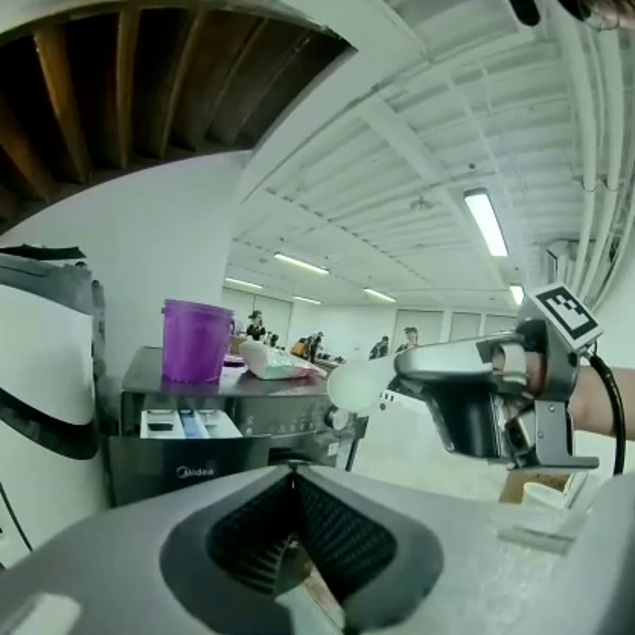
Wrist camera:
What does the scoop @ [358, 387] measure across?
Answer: Roughly 0.052 m.
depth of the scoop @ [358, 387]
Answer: 0.187 m.
